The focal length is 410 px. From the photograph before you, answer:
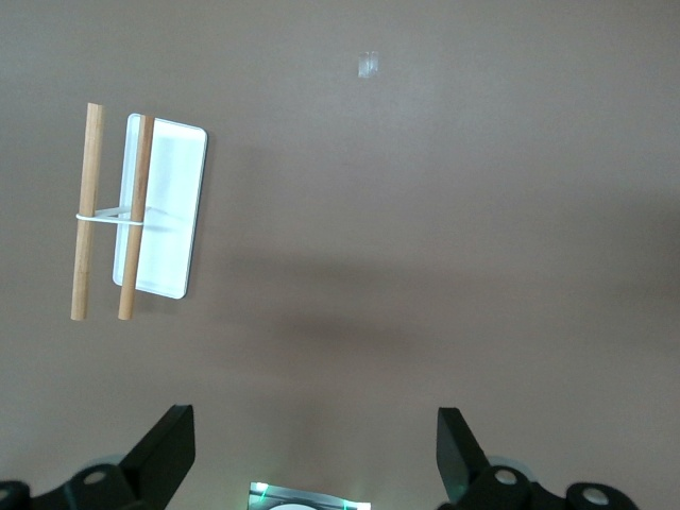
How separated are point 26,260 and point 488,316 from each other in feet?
2.206

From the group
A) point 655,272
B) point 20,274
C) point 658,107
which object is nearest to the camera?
point 658,107

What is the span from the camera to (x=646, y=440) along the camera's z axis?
1.959 feet

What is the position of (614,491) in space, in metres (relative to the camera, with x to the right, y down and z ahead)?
(0.063, 0.054, 0.095)

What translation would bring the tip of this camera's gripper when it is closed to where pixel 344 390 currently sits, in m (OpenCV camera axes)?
(0.012, 0.132, 0.446)

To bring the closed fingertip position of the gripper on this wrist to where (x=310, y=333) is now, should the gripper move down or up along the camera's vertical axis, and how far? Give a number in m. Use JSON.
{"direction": "down", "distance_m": 0.044}

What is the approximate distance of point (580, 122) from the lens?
513 mm

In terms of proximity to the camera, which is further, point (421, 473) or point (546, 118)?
point (421, 473)

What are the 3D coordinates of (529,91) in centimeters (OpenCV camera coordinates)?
(23.2, -20.9, 50.9)

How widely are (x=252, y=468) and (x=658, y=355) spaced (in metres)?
0.621

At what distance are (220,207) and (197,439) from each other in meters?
0.369

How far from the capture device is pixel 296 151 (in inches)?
21.33

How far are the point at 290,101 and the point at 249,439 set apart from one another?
0.502 metres

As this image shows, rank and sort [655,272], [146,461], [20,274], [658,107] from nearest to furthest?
[146,461] < [658,107] < [655,272] < [20,274]

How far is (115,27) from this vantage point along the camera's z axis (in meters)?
0.523

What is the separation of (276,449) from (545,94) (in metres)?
0.630

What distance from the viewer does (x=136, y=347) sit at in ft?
2.026

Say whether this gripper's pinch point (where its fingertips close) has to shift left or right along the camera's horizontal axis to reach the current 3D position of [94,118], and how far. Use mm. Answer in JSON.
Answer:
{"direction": "left", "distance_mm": 244}

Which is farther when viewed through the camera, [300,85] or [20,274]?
[20,274]

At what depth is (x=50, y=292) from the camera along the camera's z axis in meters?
0.607

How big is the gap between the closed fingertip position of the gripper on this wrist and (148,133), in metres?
0.399

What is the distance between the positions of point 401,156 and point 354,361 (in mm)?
296

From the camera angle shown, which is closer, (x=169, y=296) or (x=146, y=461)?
(x=146, y=461)

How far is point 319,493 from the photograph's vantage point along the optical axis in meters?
0.652

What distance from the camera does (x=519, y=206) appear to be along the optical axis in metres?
0.539

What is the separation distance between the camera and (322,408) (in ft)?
2.030

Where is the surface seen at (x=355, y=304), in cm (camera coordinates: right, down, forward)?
(1.7, 6.3, 58.1)
